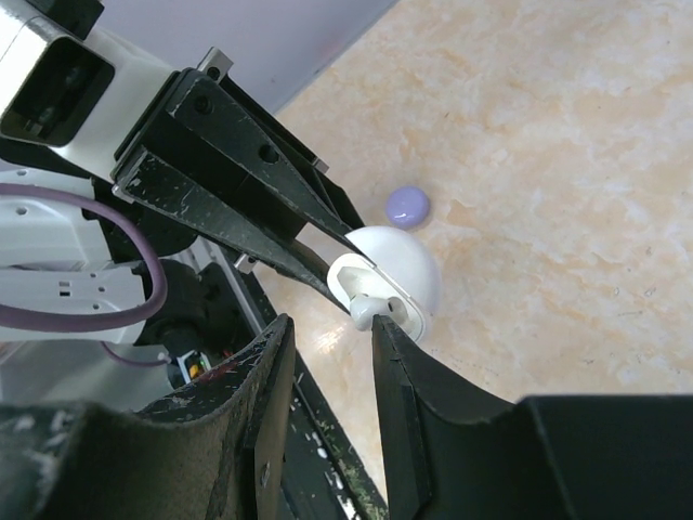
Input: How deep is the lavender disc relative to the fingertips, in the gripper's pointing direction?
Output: 274 mm
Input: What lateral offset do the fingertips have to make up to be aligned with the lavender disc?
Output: 75 mm to the right
